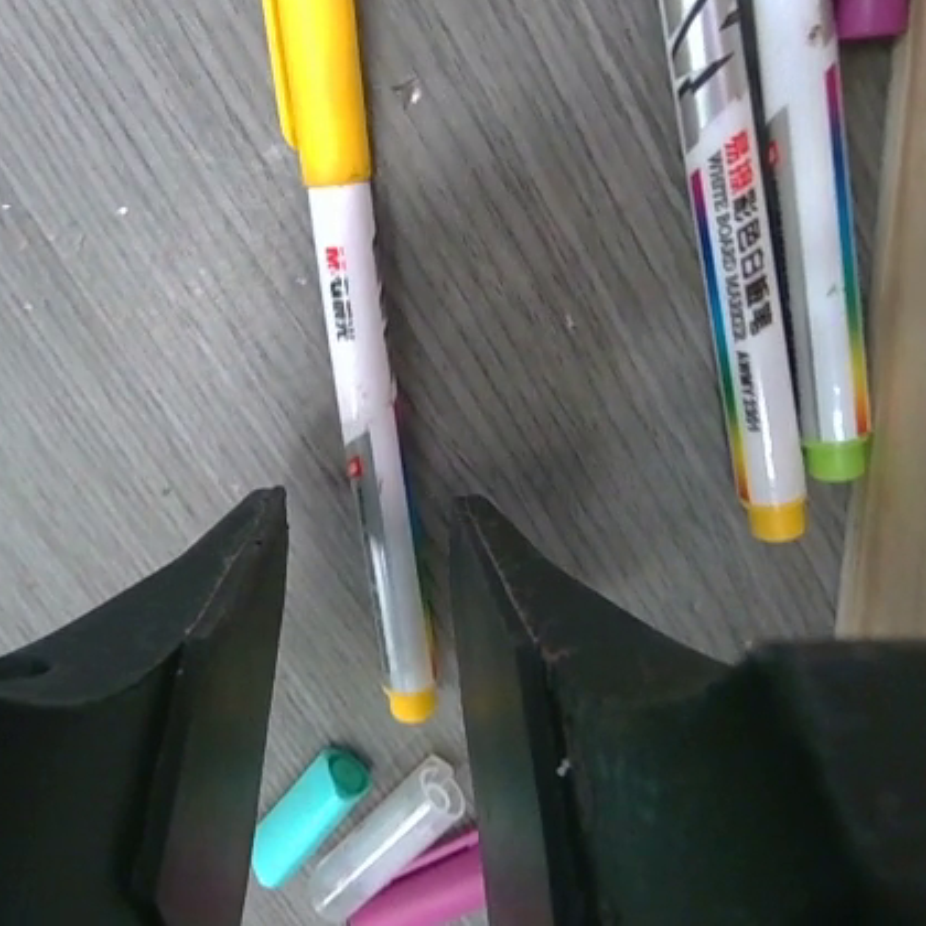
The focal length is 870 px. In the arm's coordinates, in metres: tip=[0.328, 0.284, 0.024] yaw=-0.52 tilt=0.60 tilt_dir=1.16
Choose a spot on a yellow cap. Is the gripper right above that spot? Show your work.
Yellow cap: pixel (309, 23)
Spot straight below the gripper: (366, 509)
Gap right in the picture ≈ -0.008 m
Gap up in the picture ≈ 0.077 m
Picture right, in the arm's axes = (cos(yaw), sin(yaw)) = (cos(-0.52), sin(-0.52)) = (0.868, -0.497)
Picture up, in the arm's axes = (-sin(yaw), cos(yaw)) = (0.497, 0.868)
Move = gap right × picture right + gap up × picture up = -0.008 × (0.868, -0.497) + 0.077 × (0.497, 0.868) = (0.031, 0.071) m
Goal = tip + move = (0.328, 0.284) + (0.031, 0.071) = (0.359, 0.355) m
Distance to move = √(0.031² + 0.071²) = 0.077 m
Lined up (within 0.02 m)? 0.077 ≥ 0.02, so no
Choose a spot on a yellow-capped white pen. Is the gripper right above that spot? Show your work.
Yellow-capped white pen: pixel (358, 309)
Spot straight below the gripper: (366, 509)
Gap right in the picture ≈ -0.002 m
Gap up in the picture ≈ 0.035 m
Picture right, in the arm's axes = (cos(yaw), sin(yaw)) = (cos(-0.52), sin(-0.52)) = (0.868, -0.497)
Picture up, in the arm's axes = (-sin(yaw), cos(yaw)) = (0.497, 0.868)
Move = gap right × picture right + gap up × picture up = -0.002 × (0.868, -0.497) + 0.035 × (0.497, 0.868) = (0.016, 0.031) m
Goal = tip + move = (0.328, 0.284) + (0.016, 0.031) = (0.344, 0.315) m
Distance to move = √(0.016² + 0.031²) = 0.035 m
Lined up (within 0.02 m)? 0.035 ≥ 0.02, so no
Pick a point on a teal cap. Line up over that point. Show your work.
Teal cap: pixel (307, 816)
Spot straight below the gripper: (366, 509)
Gap right in the picture ≈ -0.013 m
Gap up in the picture ≈ -0.068 m
Picture right, in the arm's axes = (cos(yaw), sin(yaw)) = (cos(-0.52), sin(-0.52)) = (0.868, -0.497)
Picture up, in the arm's axes = (-sin(yaw), cos(yaw)) = (0.497, 0.868)
Move = gap right × picture right + gap up × picture up = -0.013 × (0.868, -0.497) + (-0.068) × (0.497, 0.868) = (-0.045, -0.053) m
Goal = tip + move = (0.328, 0.284) + (-0.045, -0.053) = (0.283, 0.231) m
Distance to move = √((-0.045)² + (-0.053)²) = 0.070 m
Lined up before moving (within 0.02 m)? 0.070 ≥ 0.02, so no
